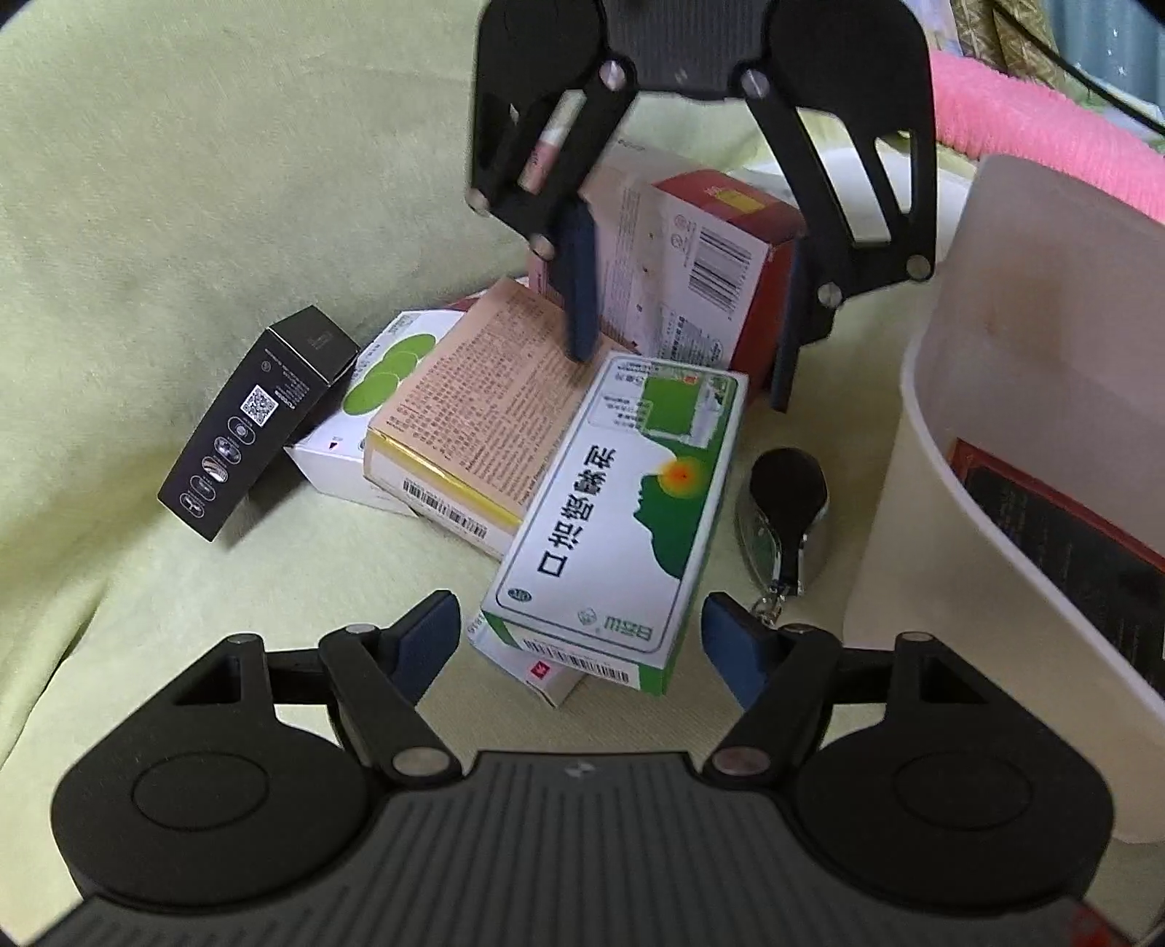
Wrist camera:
the small white-and-green box at (592,590) breadth	54 millimeters
the white bin at (1037,360) depth value	232 millimeters
the small white-and-green box at (592,590) depth	147 millimeters
